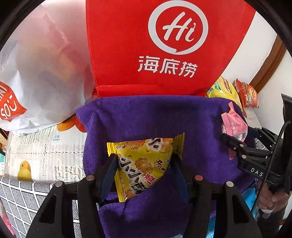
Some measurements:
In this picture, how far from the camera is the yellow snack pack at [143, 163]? ~97 millimetres.
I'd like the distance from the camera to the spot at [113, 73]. ~146 millimetres.
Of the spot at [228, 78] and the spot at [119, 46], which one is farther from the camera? The spot at [228, 78].
